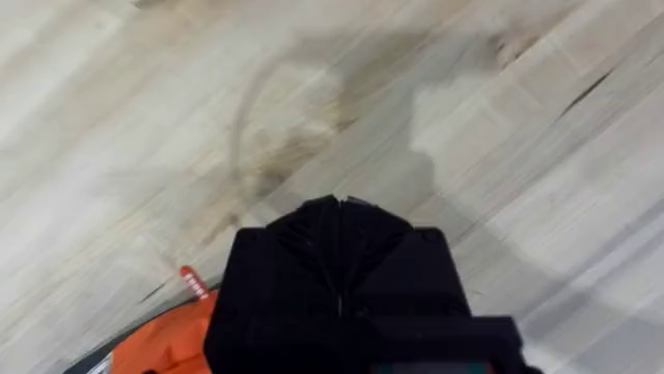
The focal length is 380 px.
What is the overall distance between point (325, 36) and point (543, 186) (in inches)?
8.69

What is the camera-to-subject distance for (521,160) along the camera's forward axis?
318 mm

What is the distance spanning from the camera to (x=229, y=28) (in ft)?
1.014

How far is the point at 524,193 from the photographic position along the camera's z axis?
321 millimetres

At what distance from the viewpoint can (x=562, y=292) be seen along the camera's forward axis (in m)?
0.329

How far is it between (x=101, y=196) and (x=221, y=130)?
0.121 meters

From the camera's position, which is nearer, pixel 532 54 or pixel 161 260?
pixel 532 54

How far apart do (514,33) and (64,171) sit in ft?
1.291

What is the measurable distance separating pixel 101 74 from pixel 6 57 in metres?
0.079

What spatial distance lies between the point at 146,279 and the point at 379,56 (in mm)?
278

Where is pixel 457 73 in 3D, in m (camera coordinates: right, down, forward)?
(0.099, -0.089, 0.311)

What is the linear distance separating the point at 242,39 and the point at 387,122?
13.7 cm

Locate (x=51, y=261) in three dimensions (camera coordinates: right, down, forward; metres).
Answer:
(-0.252, 0.070, 0.335)

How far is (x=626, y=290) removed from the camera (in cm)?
32.8

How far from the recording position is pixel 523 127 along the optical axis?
1.034ft

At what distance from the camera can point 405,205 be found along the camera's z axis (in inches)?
12.75

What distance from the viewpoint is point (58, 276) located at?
336 millimetres

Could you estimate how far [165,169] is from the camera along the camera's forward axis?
0.324 meters

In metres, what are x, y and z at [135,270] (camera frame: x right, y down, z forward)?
(-0.177, 0.079, 0.334)
